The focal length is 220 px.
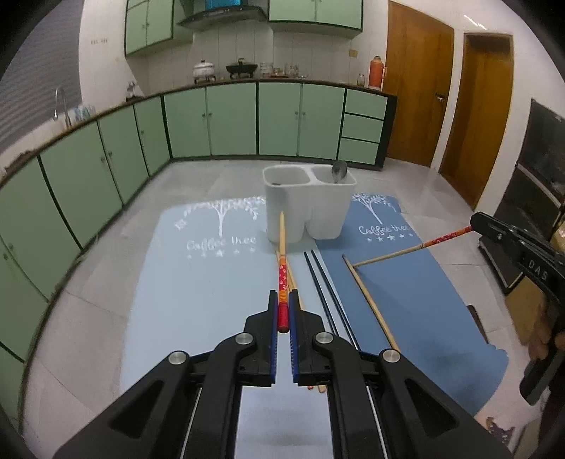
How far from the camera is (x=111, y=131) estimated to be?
3.295ft

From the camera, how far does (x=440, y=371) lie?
0.21 m

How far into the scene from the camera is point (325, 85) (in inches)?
55.61

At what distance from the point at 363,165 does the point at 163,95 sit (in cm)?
204.6

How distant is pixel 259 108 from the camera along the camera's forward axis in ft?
5.25

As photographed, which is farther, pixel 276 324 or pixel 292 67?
pixel 292 67

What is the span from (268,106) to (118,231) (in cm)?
152.6

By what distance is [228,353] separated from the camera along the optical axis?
7.1 centimetres

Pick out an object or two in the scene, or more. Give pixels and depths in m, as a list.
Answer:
- mat [198, 282]: 0.323 m

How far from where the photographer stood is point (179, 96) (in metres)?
1.50

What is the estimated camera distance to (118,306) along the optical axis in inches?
31.03

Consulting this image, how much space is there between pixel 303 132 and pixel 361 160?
600 mm

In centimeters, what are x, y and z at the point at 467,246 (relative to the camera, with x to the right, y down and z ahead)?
(137.6, 4.8, 116.8)

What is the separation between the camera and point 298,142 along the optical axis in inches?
70.72

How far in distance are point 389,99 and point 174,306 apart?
6.636 feet

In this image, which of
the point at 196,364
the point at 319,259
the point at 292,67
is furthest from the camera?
the point at 292,67

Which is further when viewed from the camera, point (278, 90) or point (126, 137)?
point (278, 90)

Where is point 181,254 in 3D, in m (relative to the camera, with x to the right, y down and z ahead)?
(-0.185, 0.026, 0.366)
